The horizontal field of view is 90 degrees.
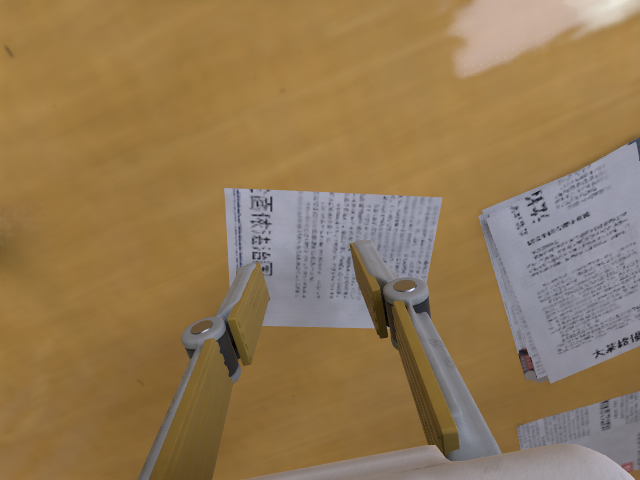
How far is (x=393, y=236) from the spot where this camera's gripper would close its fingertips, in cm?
7.9

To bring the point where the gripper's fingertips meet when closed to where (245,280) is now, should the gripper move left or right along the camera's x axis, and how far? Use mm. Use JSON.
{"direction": "left", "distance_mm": 32}

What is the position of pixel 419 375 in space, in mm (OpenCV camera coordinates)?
(26, 35, 84)

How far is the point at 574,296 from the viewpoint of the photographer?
9.44 inches

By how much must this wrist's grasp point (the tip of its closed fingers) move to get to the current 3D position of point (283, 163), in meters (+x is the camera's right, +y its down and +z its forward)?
(-0.017, -0.072, 0.030)

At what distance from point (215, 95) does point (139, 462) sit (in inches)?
12.41

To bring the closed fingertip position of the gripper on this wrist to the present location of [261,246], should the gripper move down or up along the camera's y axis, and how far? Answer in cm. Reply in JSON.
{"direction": "up", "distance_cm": 2.0}

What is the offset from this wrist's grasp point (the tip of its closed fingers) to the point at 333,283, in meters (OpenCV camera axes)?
(0.015, 0.007, 0.061)

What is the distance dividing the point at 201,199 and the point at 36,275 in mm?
129

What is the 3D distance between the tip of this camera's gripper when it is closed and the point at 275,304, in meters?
0.074

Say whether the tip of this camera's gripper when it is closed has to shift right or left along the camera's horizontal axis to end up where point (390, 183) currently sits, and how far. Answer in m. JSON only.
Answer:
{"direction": "right", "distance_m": 0.051}

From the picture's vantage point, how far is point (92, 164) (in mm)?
197

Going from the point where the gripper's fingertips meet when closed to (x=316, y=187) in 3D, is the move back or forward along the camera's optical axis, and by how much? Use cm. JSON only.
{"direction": "forward", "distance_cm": 3.6}

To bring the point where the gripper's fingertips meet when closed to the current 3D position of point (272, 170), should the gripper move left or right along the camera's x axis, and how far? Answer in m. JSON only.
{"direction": "left", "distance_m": 0.024}

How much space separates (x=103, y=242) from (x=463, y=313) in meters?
0.260

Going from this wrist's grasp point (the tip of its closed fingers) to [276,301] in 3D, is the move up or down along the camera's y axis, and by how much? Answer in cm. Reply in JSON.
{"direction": "down", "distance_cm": 2.1}

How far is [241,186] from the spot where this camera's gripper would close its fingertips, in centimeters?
8.0

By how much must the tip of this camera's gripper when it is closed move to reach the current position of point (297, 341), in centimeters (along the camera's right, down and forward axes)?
(-1.1, 5.4, 7.7)

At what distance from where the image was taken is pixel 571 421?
0.289 m

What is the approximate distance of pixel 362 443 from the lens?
0.948 ft
